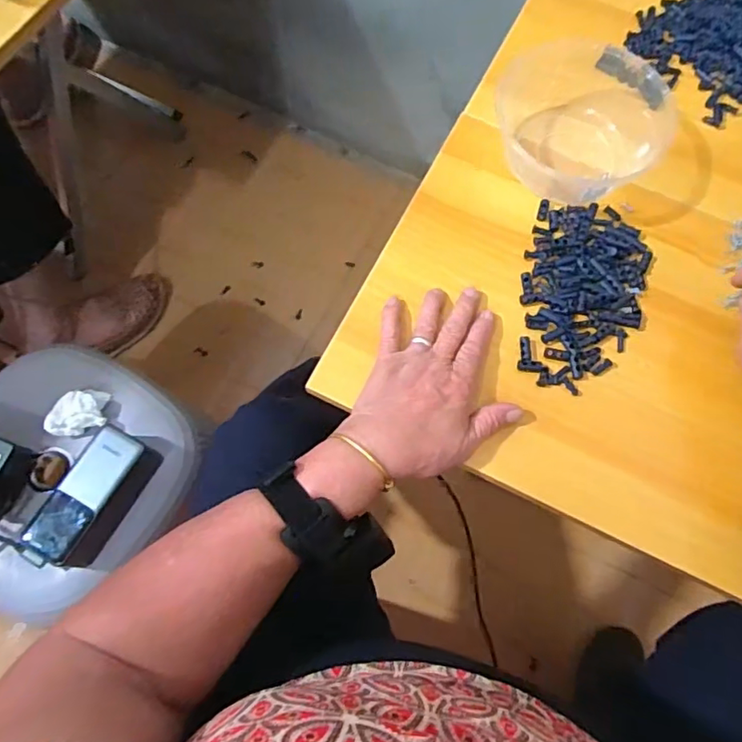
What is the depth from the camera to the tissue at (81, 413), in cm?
57.9
